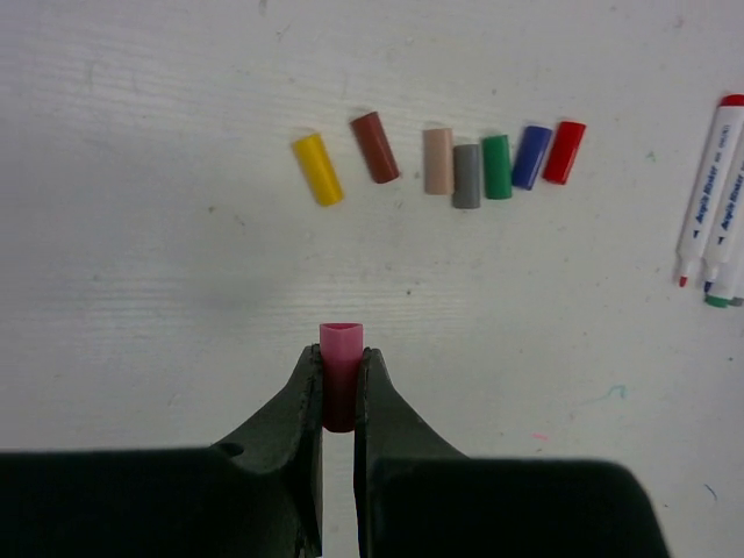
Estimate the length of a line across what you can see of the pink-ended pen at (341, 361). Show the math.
Actual size ≈ 3.0 cm
Endpoints: (341, 323), (341, 431)
Apparent size = 431 − 323 = 108 px
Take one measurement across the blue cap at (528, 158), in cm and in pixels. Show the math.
Actual size ≈ 3.1 cm
Endpoints: (519, 187), (539, 127)
Apparent size = √((539 − 519)² + (187 − 127)²) = 63 px
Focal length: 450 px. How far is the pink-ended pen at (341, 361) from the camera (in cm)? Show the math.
Distance = focal length × actual size / apparent size = 450 × 3.0 / 108 = 12.5 cm
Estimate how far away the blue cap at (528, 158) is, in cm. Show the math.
Distance = focal length × actual size / apparent size = 450 × 3.1 / 63 = 22.1 cm
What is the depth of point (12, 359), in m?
0.188
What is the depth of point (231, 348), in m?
0.214
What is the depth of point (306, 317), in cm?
22.0
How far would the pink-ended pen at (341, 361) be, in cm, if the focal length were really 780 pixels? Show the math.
Distance = focal length × actual size / apparent size = 780 × 3.0 / 108 = 21.7 cm
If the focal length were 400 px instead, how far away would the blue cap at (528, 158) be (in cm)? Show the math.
Distance = focal length × actual size / apparent size = 400 × 3.1 / 63 = 19.7 cm
